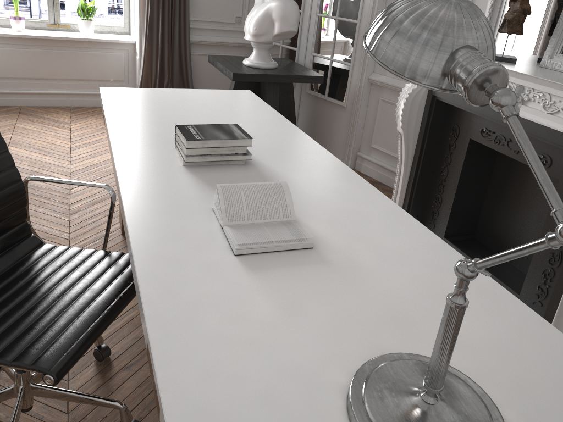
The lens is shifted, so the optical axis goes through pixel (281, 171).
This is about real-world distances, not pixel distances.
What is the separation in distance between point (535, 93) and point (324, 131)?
219 centimetres

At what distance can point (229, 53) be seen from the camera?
4961 mm

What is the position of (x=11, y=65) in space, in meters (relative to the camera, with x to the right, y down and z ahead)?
(-2.55, -1.00, 4.59)

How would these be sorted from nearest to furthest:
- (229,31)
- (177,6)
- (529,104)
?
(529,104) → (177,6) → (229,31)

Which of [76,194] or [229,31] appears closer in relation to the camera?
[76,194]

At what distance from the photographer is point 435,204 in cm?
311

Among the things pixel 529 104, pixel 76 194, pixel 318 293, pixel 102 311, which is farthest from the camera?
pixel 76 194

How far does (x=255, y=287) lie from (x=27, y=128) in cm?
374

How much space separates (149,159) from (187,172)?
0.19m

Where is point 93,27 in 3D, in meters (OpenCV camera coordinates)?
(-1.86, -1.43, 4.80)

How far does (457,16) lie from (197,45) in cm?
434

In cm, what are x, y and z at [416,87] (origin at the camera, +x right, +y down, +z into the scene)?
(81, -51, 292)

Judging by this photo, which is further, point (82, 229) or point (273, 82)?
point (273, 82)

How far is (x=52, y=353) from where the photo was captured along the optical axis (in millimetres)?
1148

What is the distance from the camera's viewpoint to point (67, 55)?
15.5 feet

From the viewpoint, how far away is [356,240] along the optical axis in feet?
4.65

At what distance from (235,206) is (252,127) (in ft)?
3.25

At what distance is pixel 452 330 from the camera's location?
2.51 feet

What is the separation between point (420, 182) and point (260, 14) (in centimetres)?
173

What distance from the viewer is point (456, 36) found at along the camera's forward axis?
28.6 inches

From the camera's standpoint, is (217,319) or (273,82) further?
(273,82)

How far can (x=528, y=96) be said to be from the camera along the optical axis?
2.29 meters

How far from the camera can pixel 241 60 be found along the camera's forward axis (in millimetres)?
4088
